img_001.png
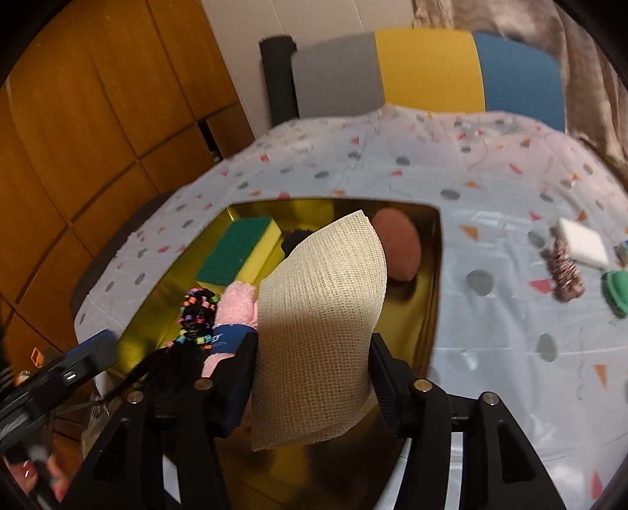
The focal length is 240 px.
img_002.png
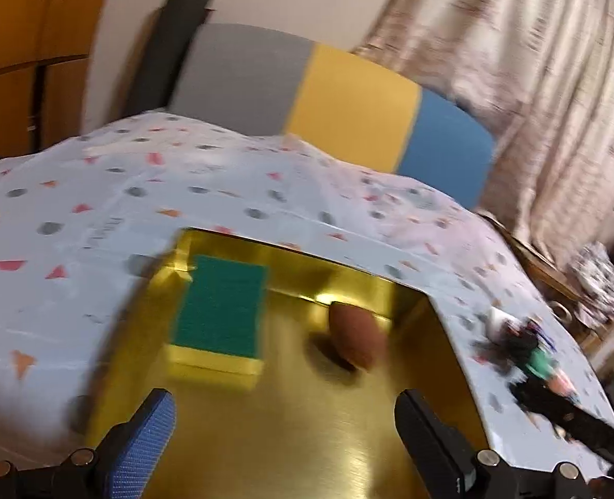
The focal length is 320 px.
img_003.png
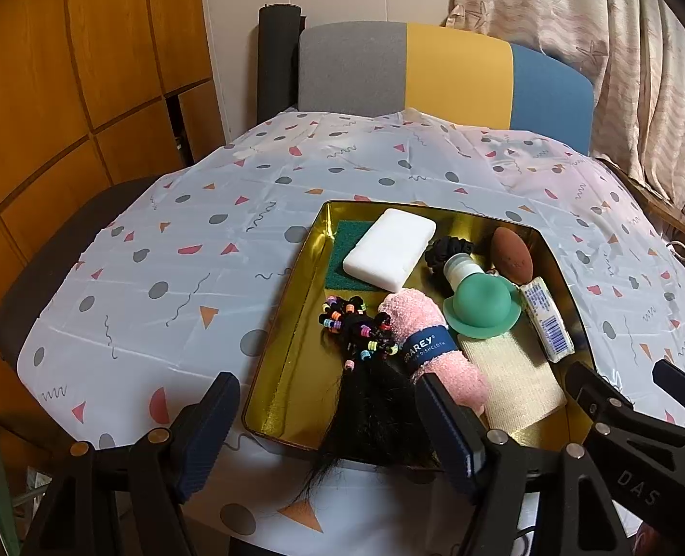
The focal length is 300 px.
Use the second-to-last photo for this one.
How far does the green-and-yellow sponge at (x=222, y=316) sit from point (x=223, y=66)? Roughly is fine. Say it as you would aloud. Nine hundred twenty-five millimetres
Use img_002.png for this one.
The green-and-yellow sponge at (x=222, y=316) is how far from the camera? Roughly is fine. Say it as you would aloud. Two hundred thirty-six millimetres
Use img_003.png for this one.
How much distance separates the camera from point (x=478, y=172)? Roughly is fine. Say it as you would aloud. Six hundred five millimetres
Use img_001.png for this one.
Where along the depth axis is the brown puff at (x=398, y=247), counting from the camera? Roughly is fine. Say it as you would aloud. One hundred ninety-nine millimetres
